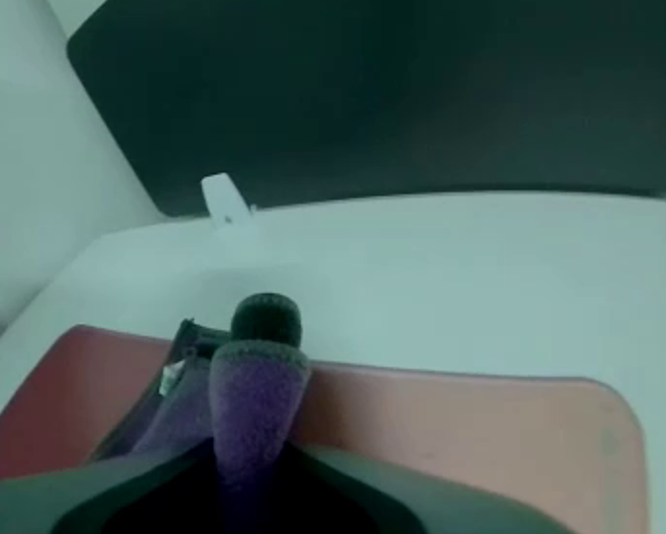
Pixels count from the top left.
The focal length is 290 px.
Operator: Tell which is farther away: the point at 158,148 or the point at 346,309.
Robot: the point at 158,148
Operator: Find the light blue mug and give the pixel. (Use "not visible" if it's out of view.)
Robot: not visible
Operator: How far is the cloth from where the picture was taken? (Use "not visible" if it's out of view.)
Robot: About 3 inches from the camera.
